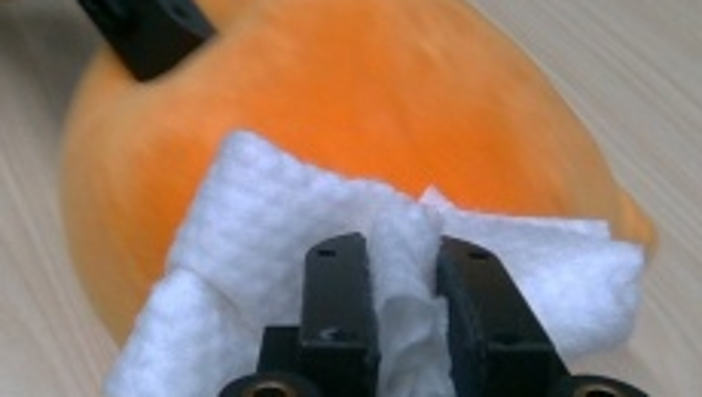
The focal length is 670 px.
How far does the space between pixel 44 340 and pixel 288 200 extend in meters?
0.113

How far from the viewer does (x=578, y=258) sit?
0.104 metres

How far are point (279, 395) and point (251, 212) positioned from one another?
3.5cm

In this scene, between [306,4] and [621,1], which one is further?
[621,1]

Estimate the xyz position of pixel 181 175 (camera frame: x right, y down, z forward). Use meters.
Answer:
(-0.027, -0.004, 0.106)

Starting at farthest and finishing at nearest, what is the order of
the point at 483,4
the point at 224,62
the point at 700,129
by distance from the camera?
the point at 483,4
the point at 700,129
the point at 224,62

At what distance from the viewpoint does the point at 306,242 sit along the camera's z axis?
10.0 centimetres

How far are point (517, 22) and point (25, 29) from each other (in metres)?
0.225

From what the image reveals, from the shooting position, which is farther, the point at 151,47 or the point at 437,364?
the point at 151,47

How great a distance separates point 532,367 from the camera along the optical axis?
0.234 ft

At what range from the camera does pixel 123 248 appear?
107 mm

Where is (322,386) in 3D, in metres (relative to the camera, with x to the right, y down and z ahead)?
(-0.003, 0.020, 0.071)

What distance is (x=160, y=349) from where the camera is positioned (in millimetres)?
87

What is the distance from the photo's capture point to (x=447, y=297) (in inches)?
3.58

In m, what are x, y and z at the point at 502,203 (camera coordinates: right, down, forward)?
(0.027, 0.001, 0.122)

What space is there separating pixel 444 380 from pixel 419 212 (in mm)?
30

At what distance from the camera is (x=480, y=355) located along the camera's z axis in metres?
0.072

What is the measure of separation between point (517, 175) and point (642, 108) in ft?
0.673

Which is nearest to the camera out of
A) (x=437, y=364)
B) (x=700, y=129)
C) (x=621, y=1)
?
(x=437, y=364)

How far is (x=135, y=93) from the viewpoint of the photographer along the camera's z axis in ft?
0.427

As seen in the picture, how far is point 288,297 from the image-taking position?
9.6 centimetres

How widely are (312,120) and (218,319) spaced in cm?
5.5

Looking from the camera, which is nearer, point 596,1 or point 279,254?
point 279,254
